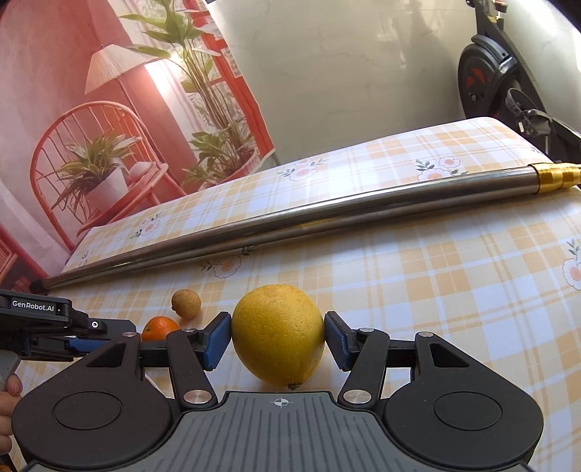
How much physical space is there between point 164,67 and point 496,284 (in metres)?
1.022

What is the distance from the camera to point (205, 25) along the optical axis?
0.753 metres

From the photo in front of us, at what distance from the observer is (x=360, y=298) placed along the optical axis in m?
0.192

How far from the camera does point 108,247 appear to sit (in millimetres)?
448

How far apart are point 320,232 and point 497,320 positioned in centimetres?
17.1

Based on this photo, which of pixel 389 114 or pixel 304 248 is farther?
pixel 389 114

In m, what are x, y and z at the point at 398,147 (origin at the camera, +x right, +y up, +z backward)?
(0.159, 0.140, -0.314)

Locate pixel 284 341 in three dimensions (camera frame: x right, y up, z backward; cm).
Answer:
(0.3, -3.8, -11.4)

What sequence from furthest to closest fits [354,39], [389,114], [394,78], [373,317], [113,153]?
1. [389,114]
2. [394,78]
3. [354,39]
4. [113,153]
5. [373,317]

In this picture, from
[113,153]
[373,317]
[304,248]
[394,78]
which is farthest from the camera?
[394,78]

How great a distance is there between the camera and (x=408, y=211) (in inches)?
8.48

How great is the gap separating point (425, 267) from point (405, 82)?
124.9cm

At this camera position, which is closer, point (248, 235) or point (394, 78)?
point (248, 235)

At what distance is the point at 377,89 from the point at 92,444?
139.0cm

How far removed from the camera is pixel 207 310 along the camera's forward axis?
0.243m

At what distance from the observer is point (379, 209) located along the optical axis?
222 millimetres

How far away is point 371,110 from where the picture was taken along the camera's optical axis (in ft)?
3.690

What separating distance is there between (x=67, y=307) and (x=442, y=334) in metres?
0.257

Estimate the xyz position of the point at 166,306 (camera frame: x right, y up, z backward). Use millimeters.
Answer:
(-119, -56, -269)

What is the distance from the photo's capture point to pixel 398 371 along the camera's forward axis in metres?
0.138

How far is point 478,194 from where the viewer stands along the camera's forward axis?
0.189 m

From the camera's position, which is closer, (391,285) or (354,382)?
(354,382)

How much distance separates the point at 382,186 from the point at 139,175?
763 mm
